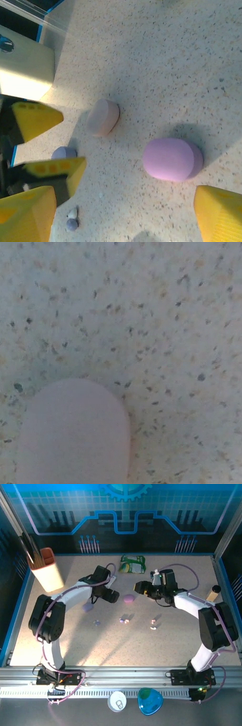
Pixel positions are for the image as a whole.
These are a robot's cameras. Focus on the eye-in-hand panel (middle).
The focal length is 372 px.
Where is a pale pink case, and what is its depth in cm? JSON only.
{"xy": [74, 456], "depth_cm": 13.4}
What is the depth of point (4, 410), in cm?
16.2
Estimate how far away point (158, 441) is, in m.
0.16
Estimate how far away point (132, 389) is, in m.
0.16
